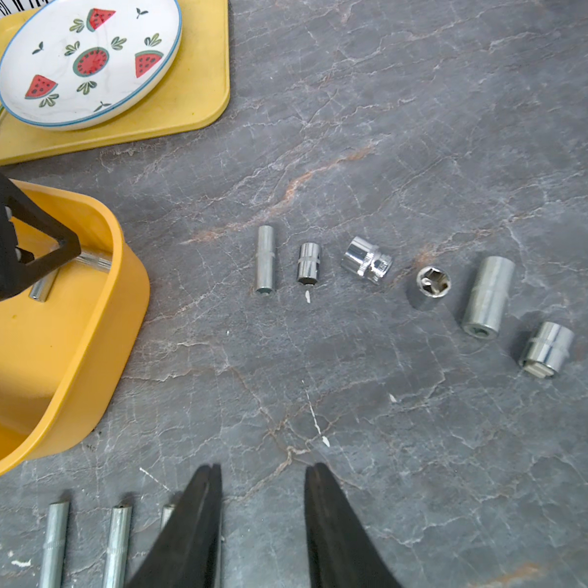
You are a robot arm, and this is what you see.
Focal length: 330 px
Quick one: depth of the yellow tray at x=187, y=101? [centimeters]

The depth is 31.9 cm.

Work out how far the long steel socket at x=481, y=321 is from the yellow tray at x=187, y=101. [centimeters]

Around 30.3 cm, point to point.

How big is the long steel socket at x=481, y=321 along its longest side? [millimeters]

Somewhere around 49 mm.

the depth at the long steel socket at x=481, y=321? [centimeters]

It's about 19.8 cm away.

